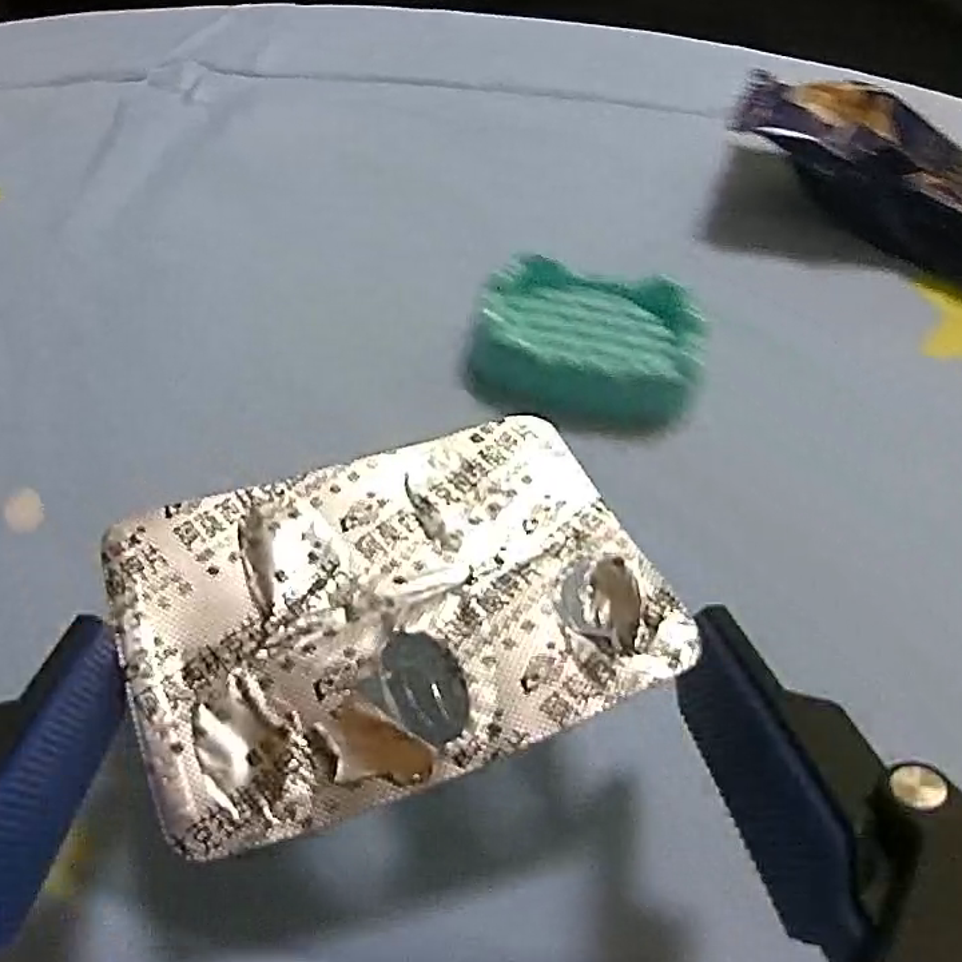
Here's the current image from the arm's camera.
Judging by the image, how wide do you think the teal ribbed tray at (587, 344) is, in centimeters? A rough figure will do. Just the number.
5
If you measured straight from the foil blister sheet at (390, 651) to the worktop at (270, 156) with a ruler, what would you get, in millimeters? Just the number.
188
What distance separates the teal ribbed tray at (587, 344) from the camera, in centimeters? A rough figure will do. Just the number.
18
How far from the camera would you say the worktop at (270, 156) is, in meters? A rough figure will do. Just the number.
0.26
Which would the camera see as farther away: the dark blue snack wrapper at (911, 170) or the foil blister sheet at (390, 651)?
dark blue snack wrapper
